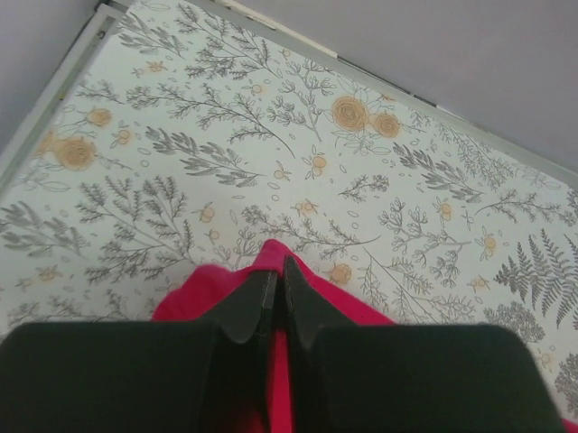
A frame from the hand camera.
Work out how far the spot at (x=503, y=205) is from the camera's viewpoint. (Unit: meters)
0.371 m.
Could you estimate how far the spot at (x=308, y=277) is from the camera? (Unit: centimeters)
It's roughly 30.5 cm from the lens.
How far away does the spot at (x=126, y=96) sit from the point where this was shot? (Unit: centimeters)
Close to 31.4 cm.
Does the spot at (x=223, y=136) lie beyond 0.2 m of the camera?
Yes.
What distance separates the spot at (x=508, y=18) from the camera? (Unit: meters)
The depth is 0.293 m.
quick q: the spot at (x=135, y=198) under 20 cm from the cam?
No.
